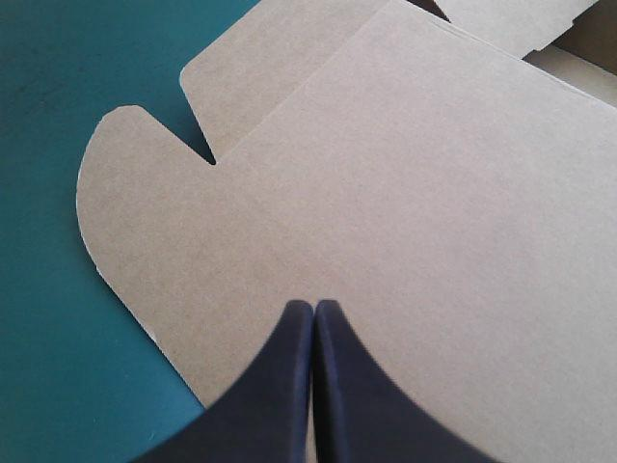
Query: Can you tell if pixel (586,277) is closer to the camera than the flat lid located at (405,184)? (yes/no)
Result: Yes
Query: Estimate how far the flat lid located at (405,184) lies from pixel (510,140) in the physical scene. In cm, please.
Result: It's about 6.6 centimeters.
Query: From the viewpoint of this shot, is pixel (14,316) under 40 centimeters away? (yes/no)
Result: Yes
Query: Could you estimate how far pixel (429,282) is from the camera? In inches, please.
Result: It's about 10.4 inches away.
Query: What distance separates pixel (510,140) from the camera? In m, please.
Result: Around 0.285 meters.
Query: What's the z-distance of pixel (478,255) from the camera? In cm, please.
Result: Somewhere near 26.3 centimeters.
